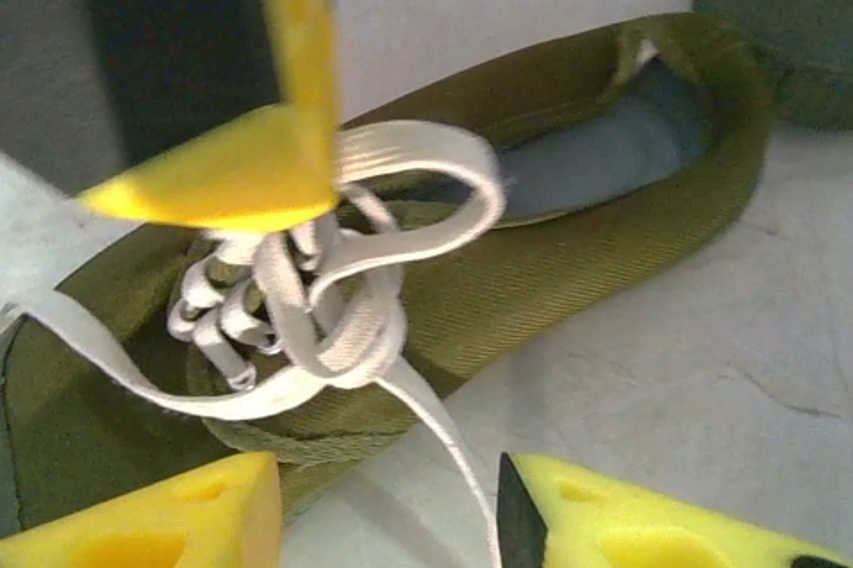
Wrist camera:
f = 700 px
Compared with the fingertips, the knot at (332, 322) sits off to the side by 11 mm to the left.
The approach depth from the fingertips to the knot at (332, 322) is about 51 mm.
